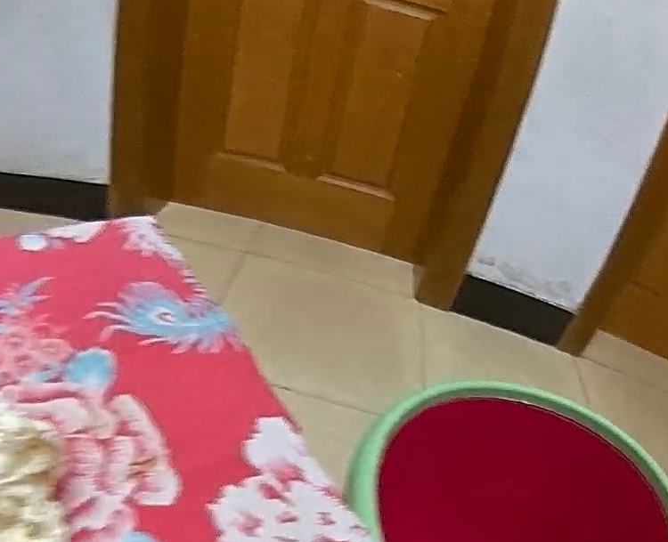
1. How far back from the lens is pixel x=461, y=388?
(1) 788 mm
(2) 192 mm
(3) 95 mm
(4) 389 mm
4
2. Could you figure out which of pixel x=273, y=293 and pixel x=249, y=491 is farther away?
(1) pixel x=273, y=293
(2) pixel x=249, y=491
1
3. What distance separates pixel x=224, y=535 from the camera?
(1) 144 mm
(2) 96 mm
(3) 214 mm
3
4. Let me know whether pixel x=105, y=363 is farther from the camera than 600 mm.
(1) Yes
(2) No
2
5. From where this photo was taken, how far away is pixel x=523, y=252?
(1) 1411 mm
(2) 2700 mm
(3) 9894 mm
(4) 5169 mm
1
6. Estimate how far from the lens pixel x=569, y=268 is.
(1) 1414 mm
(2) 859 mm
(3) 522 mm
1
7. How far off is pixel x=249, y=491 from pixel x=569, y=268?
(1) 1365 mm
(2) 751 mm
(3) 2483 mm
1
